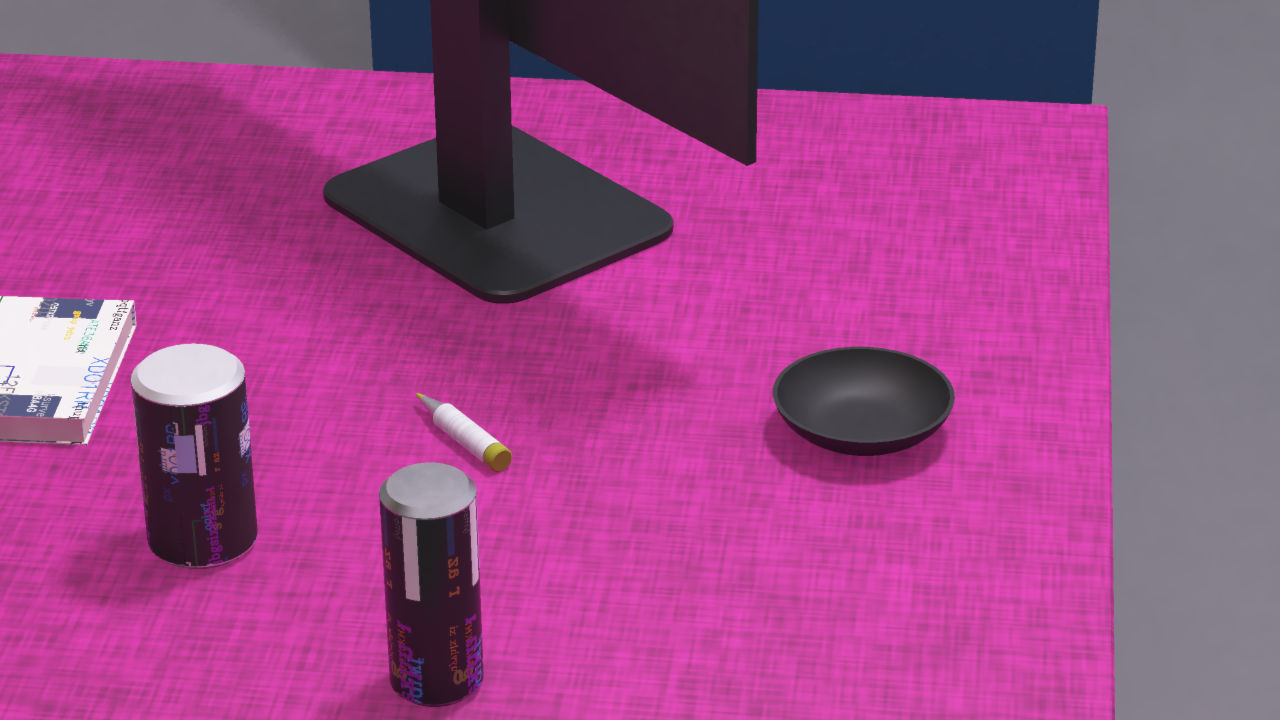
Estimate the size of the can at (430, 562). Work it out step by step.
Physical size ≈ 14.0 cm
Opposite edges: (426, 463), (436, 706)
Apparent size = √((436 - 426)² + (706 - 463)²) = 243 px
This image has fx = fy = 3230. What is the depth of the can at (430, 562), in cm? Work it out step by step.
Distance from the camera = focal length · physical size / apparent size = 3230 · 14.0 / 243 = 186.1 cm
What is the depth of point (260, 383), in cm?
210.4
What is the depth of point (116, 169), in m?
2.361
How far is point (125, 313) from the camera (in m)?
2.143
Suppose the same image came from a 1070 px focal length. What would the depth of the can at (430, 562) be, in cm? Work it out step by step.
Distance from the camera = focal length · physical size / apparent size = 1070 · 14.0 / 243 = 61.6 cm
